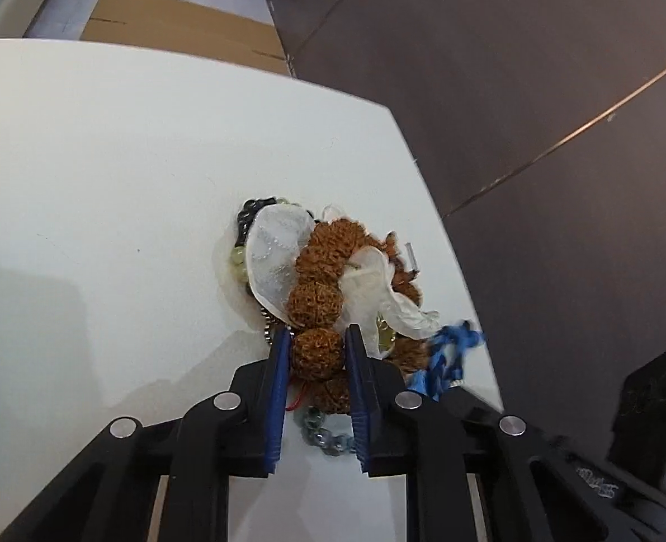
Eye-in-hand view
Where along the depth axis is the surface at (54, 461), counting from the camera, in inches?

2.8 inches

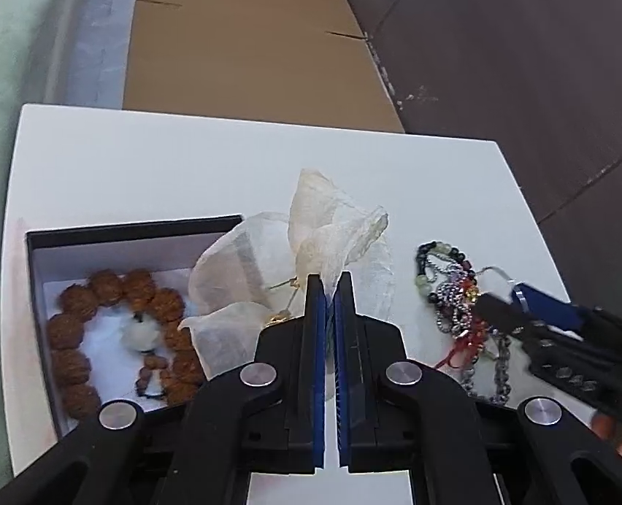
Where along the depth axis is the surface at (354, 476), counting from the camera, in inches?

9.5 inches

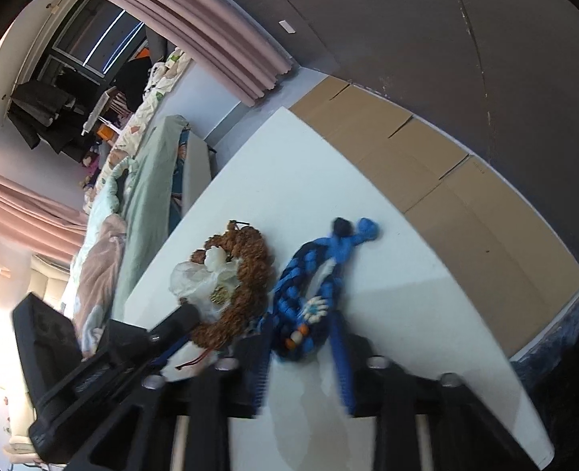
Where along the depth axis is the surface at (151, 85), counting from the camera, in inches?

52.7 inches

